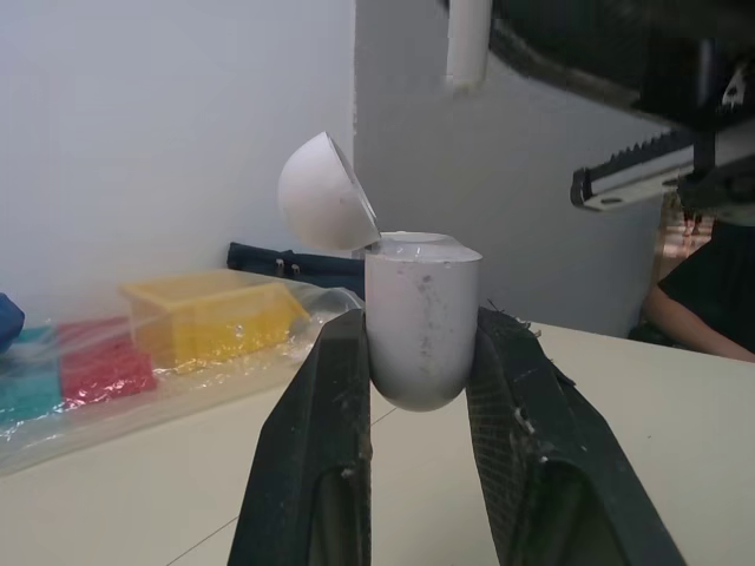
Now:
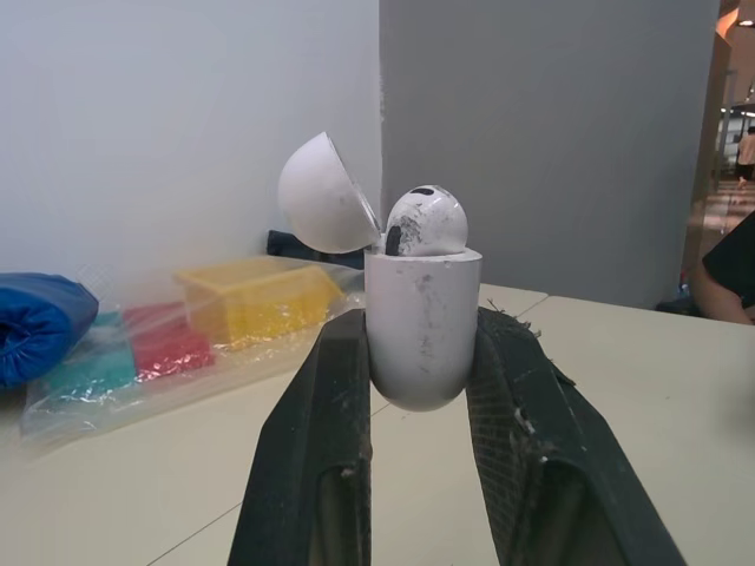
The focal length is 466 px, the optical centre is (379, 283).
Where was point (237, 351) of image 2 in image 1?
[181, 377]
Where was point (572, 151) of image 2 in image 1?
[545, 176]
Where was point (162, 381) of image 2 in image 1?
[87, 411]
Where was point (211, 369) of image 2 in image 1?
[149, 397]
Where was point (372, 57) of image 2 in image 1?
[345, 69]
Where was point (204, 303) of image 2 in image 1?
[148, 320]
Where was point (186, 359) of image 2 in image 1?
[119, 385]
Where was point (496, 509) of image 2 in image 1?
on the gripper
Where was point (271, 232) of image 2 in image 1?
[232, 245]
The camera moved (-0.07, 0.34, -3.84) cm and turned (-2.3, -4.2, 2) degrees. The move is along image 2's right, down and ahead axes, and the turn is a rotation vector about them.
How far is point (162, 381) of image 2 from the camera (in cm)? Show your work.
In image 1: (87, 411)
Lens distortion: small
With the camera's turn undone = (87, 411) rotated by (2.3, 4.2, -2) degrees = (139, 395)
Parallax in x = 139 - 162 = -23 px
Pixels from centre = 139 - 379 = -240 px
Depth = (focal length * move right - pixels from centre * move ahead) / parallax = (466 * (-0.07) - (-240) * (-3.84)) / (-23) = (-32.62 - 921.6) / (-23) = -954.22 / (-23) = 41.5 cm
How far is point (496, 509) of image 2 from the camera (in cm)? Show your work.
In image 1: it moves with the camera, so can't triangulate
Depth by eye ≈ 7.2 cm
